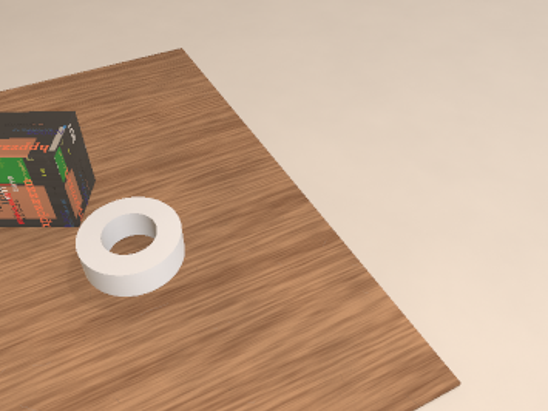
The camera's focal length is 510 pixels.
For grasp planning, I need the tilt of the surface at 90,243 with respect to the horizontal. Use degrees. 0
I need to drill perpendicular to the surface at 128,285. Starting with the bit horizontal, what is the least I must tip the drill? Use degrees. 0
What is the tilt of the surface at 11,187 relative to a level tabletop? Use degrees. 90
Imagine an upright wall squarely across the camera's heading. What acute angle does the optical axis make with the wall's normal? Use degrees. 45
